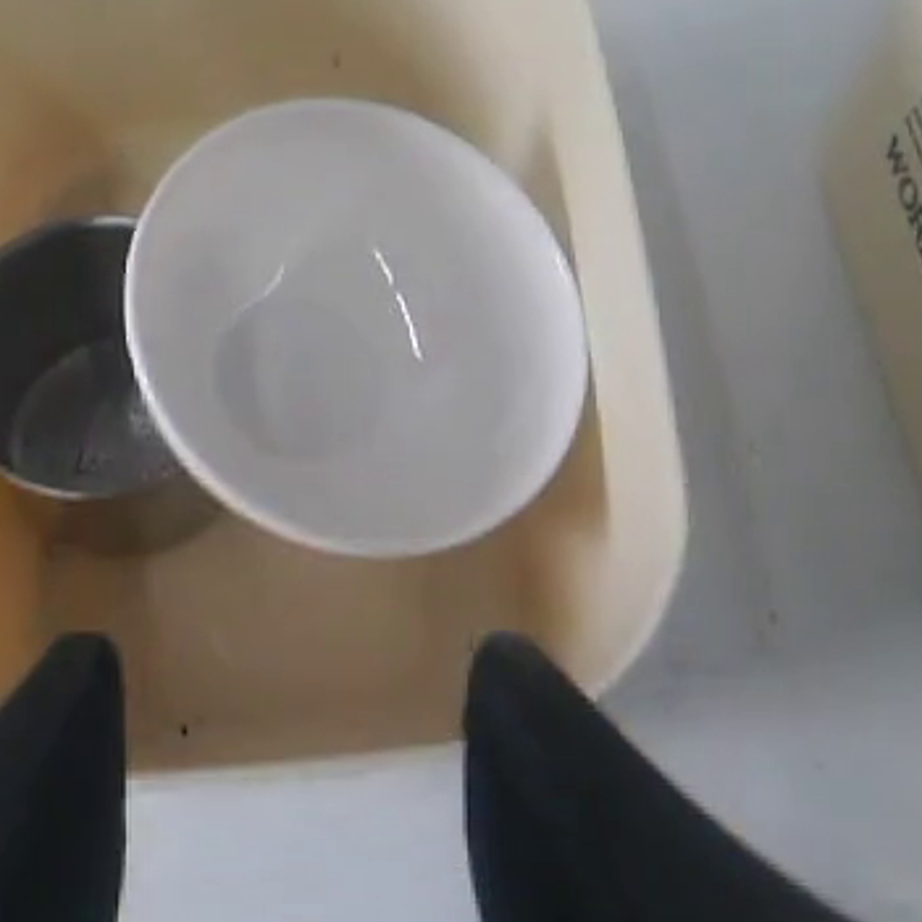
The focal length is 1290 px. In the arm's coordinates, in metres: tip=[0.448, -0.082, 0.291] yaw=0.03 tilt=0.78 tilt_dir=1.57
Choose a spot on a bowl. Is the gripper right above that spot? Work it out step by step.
Bowl: pixel (355, 324)
Spot straight below the gripper: (250, 885)
Error right in the image ≈ 0.023 m
Error up in the image ≈ 0.125 m
Image right, in the arm's axes = (cos(yaw), sin(yaw)) = (cos(0.03), sin(0.03)) = (1.000, 0.030)
Image up, in the arm's axes = (-sin(yaw), cos(yaw)) = (-0.030, 1.000)
Move = error right × image right + error up × image up = 0.023 × (1.000, 0.030) + 0.125 × (-0.030, 1.000) = (0.019, 0.126) m
Target = tip + move = (0.448, -0.082) + (0.019, 0.126) = (0.467, 0.044) m
Length of the move = √(0.019² + 0.126²) = 0.127 m
Lined up (within 0.02 m)? 0.127 ≥ 0.02, so no
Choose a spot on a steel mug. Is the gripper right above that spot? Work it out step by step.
Steel mug: pixel (53, 374)
Spot straight below the gripper: (250, 885)
Error right in the image ≈ -0.065 m
Error up in the image ≈ 0.151 m
Image right, in the arm's axes = (cos(yaw), sin(yaw)) = (cos(0.03), sin(0.03)) = (1.000, 0.030)
Image up, in the arm's axes = (-sin(yaw), cos(yaw)) = (-0.030, 1.000)
Move = error right × image right + error up × image up = -0.065 × (1.000, 0.030) + 0.151 × (-0.030, 1.000) = (-0.070, 0.149) m
Target = tip + move = (0.448, -0.082) + (-0.070, 0.149) = (0.378, 0.067) m
Length of the move = √((-0.070)² + 0.149²) = 0.165 m
Lined up (within 0.02 m)? 0.165 ≥ 0.02, so no
